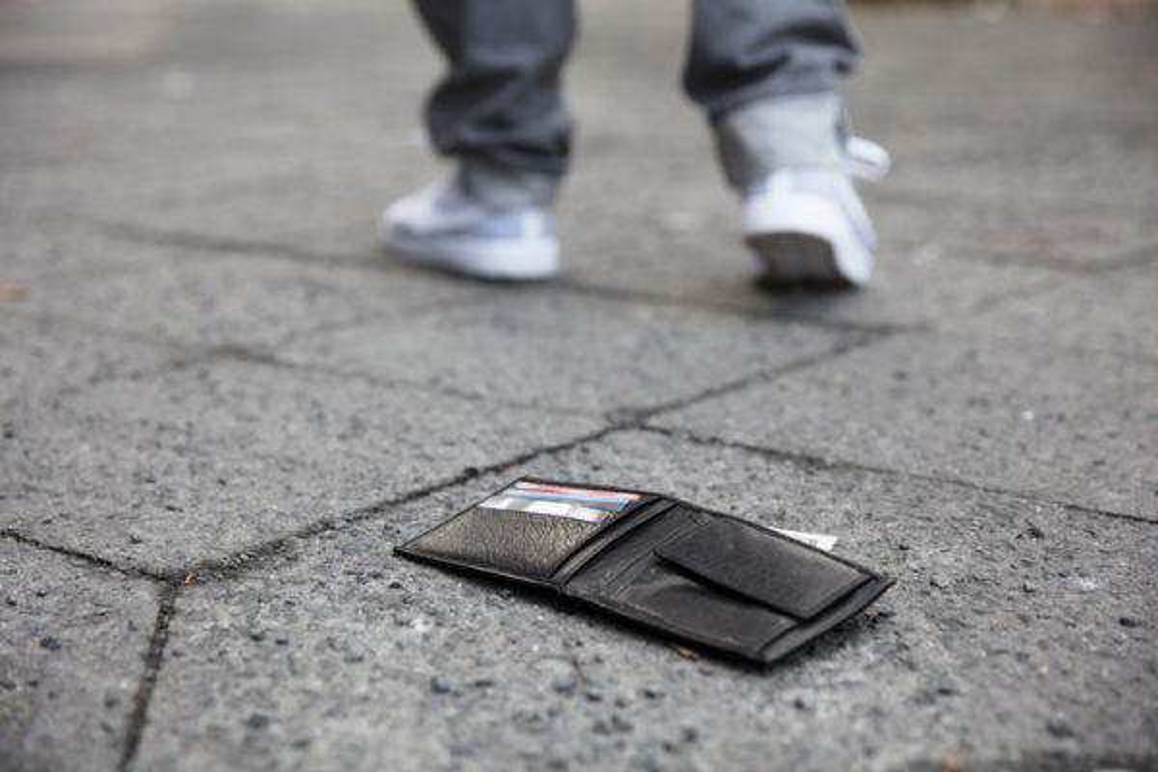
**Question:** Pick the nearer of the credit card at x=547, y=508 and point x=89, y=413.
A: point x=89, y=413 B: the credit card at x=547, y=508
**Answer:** B

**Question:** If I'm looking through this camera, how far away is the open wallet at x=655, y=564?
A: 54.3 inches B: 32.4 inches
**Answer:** B

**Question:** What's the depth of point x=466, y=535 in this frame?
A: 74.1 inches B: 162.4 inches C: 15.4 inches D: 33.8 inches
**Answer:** D

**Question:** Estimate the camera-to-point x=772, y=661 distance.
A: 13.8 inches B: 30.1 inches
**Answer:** B

